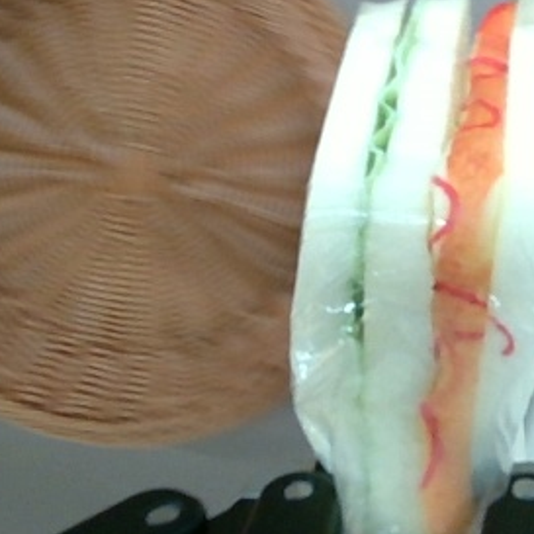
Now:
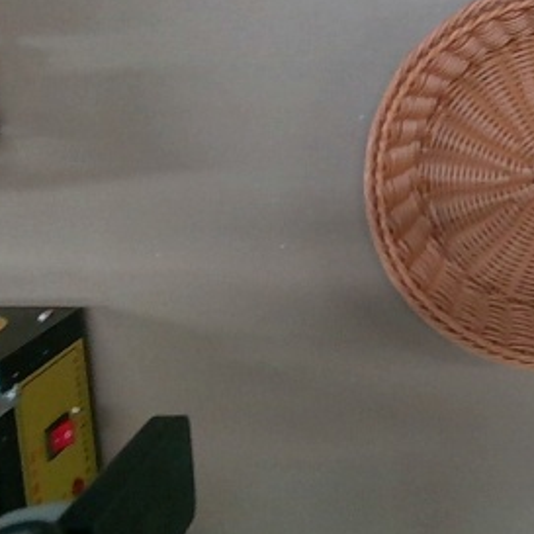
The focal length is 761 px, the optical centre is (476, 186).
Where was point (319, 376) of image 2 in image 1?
out of view
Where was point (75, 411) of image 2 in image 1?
out of view
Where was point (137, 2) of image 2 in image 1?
out of view
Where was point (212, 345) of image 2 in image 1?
out of view
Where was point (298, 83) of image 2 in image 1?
out of view
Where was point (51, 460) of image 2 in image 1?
out of view
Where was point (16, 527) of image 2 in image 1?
on the gripper
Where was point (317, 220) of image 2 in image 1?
out of view
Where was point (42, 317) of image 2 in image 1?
out of view
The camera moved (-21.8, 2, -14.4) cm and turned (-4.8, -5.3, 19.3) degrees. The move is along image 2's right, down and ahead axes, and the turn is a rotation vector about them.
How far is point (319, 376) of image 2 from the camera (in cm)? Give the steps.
Match in image 1: out of view, so can't triangulate
Depth ≈ 64.3 cm
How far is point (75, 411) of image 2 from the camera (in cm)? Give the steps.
Match in image 1: out of view, so can't triangulate
Depth ≈ 61.0 cm
